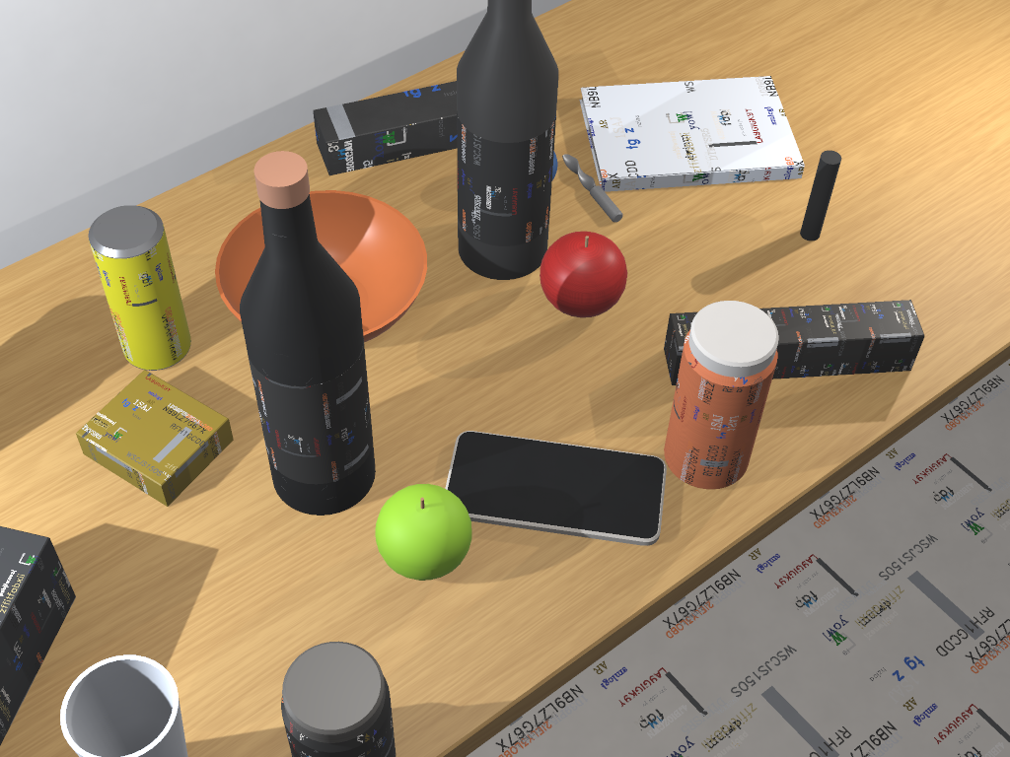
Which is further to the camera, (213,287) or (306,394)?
(213,287)

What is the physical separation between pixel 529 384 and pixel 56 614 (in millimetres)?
385

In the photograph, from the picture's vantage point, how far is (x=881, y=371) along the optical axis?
3.540 feet

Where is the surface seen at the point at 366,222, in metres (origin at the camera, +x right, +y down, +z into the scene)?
(-0.115, -0.129, 1.132)

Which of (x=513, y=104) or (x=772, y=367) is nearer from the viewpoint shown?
(x=772, y=367)

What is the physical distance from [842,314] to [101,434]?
567 millimetres

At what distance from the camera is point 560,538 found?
0.98 meters

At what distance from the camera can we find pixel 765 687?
164.7 cm

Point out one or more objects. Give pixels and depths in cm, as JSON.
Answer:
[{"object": "box", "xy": [155, 437], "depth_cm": 99.3}]

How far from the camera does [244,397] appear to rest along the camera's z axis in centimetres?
105.2

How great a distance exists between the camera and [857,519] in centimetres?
180.0

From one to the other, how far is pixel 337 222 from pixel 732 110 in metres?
0.38

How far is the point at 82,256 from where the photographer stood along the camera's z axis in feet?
3.75

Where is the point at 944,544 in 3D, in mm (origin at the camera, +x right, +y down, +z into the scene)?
(572, 216, 1779)

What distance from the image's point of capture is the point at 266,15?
1.41 m

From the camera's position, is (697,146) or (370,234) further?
(697,146)

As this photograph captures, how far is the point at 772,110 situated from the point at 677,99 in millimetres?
88

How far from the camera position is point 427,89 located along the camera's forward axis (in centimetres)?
122.5
